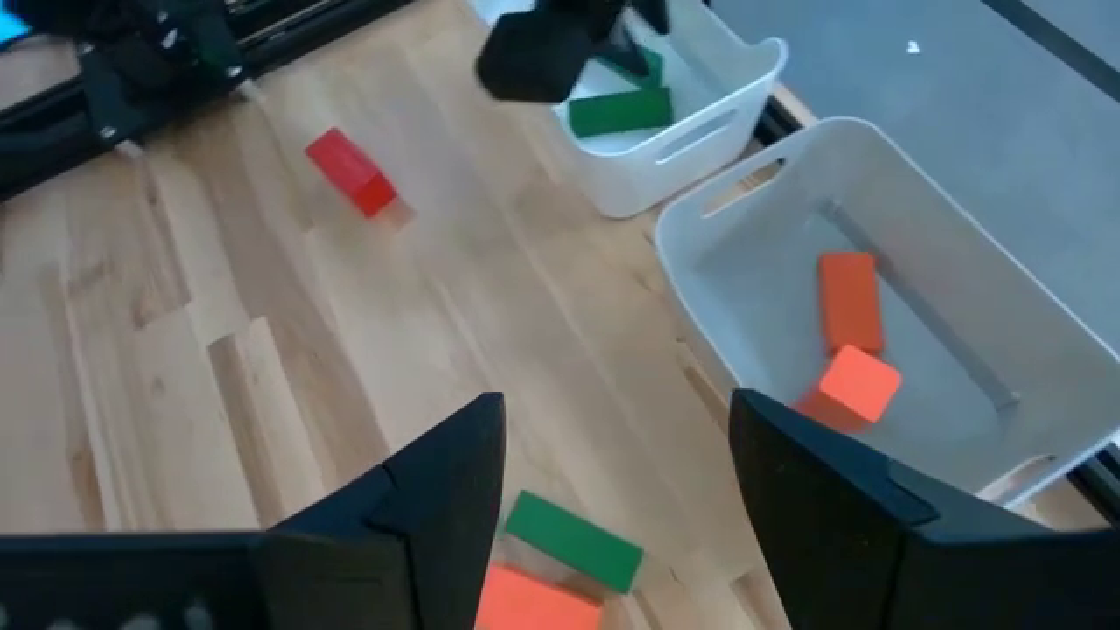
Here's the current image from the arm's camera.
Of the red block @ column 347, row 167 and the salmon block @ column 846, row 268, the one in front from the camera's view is the salmon block.
